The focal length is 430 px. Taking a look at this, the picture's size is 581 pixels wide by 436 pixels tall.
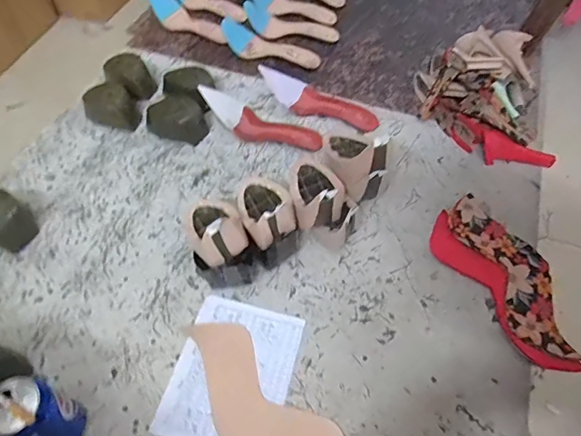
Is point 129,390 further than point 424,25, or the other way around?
point 424,25

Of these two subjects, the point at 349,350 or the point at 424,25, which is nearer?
the point at 349,350

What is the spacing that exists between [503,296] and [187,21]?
0.91 m

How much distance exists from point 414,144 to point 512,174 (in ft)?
0.58

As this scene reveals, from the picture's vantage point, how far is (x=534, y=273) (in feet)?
2.09

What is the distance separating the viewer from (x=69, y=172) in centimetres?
77.3

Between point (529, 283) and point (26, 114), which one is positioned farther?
point (26, 114)

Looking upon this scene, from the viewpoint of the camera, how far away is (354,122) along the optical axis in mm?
828

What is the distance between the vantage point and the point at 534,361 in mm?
566

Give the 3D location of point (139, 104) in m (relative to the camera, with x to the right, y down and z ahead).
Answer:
(-0.312, -0.235, 0.890)

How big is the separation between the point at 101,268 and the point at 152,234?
0.295ft

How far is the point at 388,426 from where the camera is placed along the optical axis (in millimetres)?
525

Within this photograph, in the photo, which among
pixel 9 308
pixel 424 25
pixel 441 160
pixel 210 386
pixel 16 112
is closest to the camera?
pixel 210 386

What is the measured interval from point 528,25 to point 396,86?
0.35 m

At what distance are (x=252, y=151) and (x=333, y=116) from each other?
0.18 meters

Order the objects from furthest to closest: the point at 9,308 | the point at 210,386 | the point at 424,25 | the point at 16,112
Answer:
1. the point at 424,25
2. the point at 16,112
3. the point at 9,308
4. the point at 210,386

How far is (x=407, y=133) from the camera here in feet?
2.67

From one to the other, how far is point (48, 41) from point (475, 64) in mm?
963

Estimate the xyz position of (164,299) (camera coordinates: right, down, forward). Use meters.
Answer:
(-0.183, 0.119, 0.624)

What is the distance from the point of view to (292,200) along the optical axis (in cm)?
61.3

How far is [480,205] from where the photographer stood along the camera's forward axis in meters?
0.72

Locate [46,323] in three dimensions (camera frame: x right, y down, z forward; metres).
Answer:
(-0.343, 0.148, 0.603)

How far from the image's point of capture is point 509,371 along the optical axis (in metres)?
0.56
